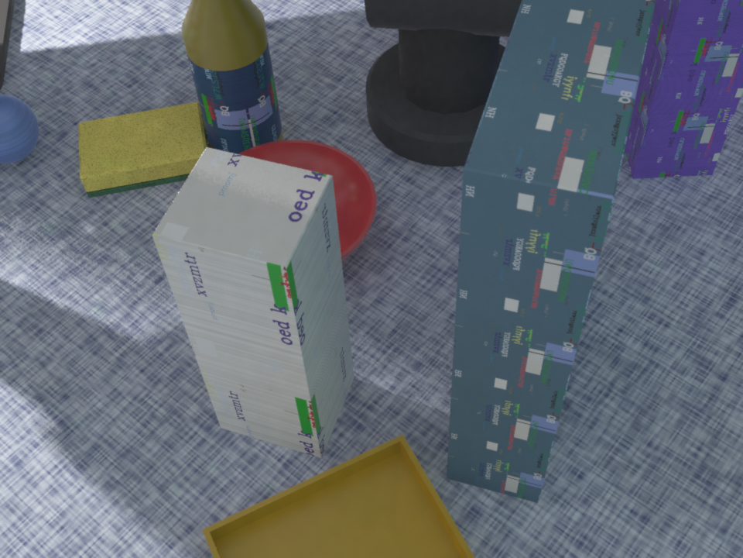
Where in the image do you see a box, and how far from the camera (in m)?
(537, 230), 0.387 m

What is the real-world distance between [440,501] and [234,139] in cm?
34.0

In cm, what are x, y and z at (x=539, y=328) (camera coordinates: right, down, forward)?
(8.0, 2.3, 44.0)

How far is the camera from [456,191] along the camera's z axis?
2.462 feet

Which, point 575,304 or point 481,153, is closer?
point 481,153

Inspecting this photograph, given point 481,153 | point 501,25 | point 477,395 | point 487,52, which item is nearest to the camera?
point 481,153

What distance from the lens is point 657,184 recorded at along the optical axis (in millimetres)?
746

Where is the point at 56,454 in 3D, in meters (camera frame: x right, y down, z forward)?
(-0.211, 0.117, 0.623)

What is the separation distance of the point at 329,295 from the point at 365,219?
181mm

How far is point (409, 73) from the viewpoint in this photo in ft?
2.44

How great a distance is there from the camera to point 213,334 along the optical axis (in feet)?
1.73

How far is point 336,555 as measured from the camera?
0.57 m

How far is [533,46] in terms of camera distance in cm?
41.4

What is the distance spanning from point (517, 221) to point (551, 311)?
60 millimetres

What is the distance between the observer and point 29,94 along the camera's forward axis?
84.2 cm

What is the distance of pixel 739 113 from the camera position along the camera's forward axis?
31.12 inches

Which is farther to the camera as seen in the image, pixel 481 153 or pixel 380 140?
pixel 380 140

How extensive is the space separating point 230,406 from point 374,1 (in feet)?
0.99
